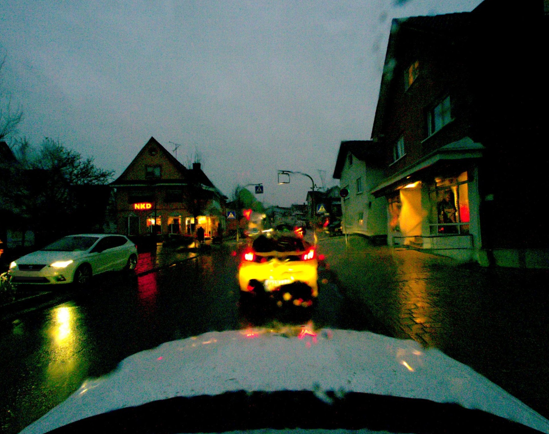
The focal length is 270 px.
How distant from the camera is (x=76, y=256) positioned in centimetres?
790

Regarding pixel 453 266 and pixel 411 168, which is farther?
pixel 411 168

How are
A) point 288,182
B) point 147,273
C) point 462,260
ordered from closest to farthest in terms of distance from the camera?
1. point 462,260
2. point 147,273
3. point 288,182

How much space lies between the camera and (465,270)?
24.3 feet

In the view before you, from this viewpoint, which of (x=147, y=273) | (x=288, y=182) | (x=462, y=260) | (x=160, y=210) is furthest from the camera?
(x=160, y=210)

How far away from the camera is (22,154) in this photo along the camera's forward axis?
239 inches

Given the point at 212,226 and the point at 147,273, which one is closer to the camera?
the point at 147,273

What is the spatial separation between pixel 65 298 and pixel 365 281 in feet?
24.3

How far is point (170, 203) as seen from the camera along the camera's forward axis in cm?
3496

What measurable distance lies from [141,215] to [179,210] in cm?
467

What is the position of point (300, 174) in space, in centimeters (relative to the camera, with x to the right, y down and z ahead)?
(213, -337, 2221)

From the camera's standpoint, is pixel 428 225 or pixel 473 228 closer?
pixel 473 228

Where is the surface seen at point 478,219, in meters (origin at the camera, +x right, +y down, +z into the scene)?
(6.25, 0.08, 8.18)

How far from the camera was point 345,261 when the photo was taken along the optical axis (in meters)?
10.6

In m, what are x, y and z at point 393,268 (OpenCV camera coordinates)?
(3.66, 1.56, 8.25)

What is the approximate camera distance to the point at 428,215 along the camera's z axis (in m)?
11.2

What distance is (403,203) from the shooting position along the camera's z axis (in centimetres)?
1375

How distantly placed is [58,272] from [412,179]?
12346mm

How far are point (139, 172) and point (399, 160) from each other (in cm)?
3122

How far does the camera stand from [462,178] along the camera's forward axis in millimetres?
8880

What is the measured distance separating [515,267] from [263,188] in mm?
22914

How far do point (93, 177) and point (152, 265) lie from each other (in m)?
7.64

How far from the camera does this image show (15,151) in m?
6.33
